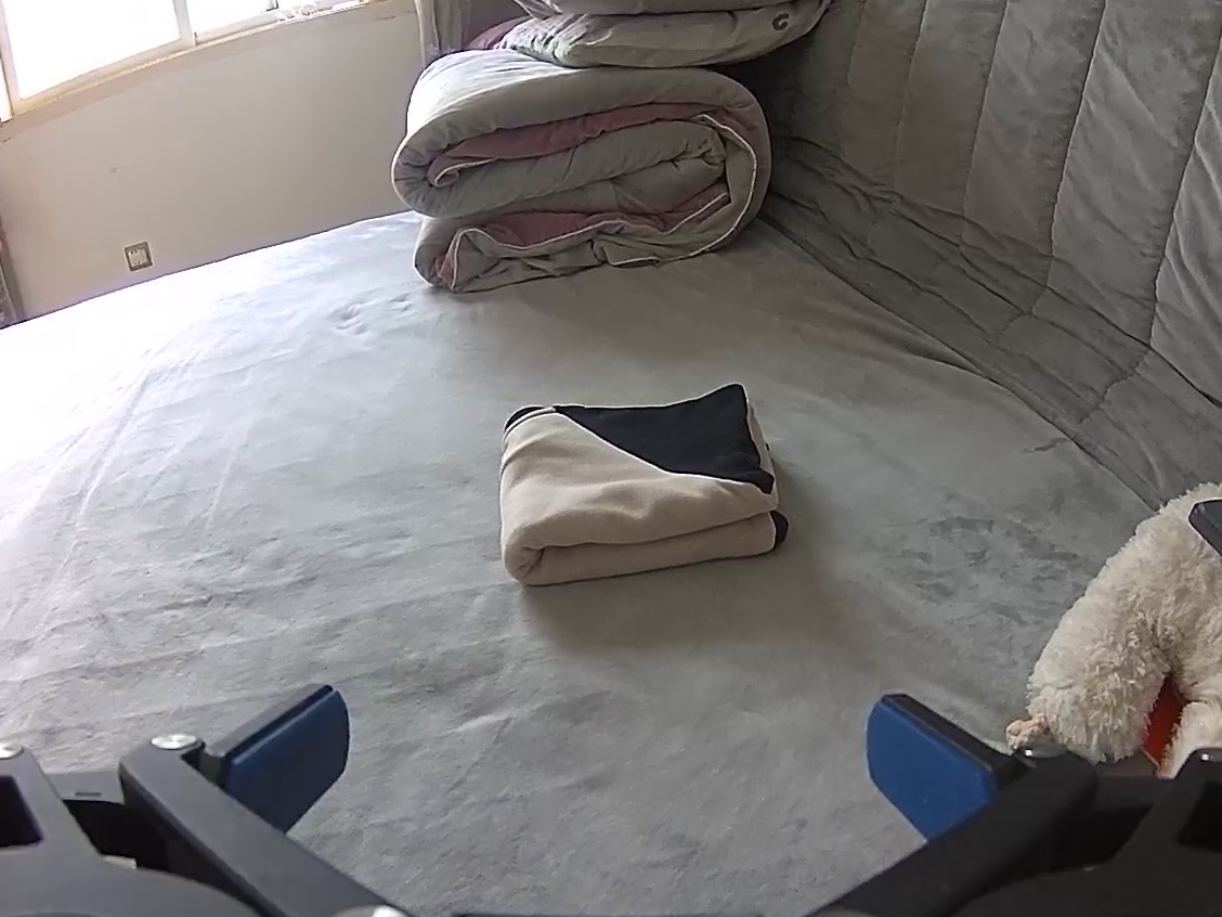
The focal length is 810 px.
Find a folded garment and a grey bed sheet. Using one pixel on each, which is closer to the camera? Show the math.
Folded garment: at (639, 504), depth ≈ 53.3 cm
Grey bed sheet: at (189, 541), depth ≈ 62.4 cm
Depths: 53.3 < 62.4
Closer: folded garment
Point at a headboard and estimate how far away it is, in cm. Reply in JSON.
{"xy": [1142, 107], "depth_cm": 48.9}
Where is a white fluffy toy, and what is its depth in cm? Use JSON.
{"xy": [1164, 637], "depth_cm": 35.9}
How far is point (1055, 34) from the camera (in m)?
0.57
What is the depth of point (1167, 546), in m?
0.37
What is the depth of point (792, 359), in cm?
75.2
